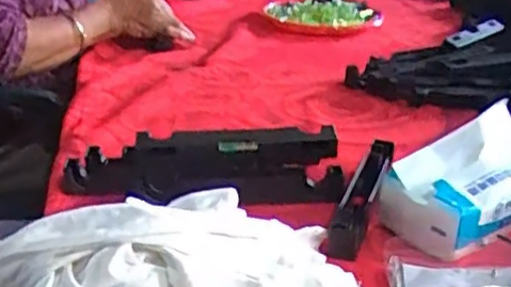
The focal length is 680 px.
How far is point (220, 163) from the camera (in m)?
0.638
